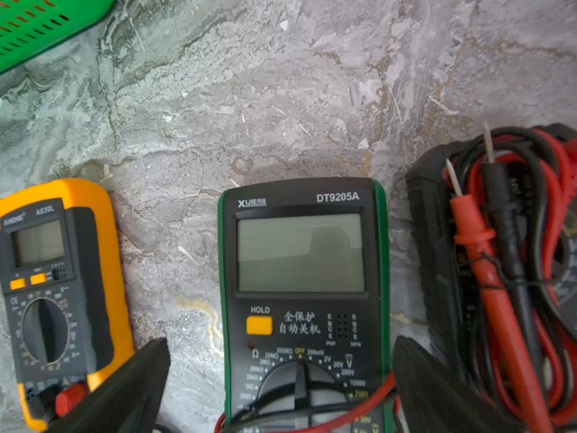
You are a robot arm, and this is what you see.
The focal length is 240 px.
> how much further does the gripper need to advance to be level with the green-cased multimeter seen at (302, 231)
I'd say 1.8 inches.
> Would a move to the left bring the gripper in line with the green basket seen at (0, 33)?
Yes
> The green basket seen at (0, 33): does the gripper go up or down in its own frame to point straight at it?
Move up.
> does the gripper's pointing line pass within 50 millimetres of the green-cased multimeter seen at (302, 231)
Yes
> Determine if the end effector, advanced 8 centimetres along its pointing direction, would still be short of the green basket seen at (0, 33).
Yes
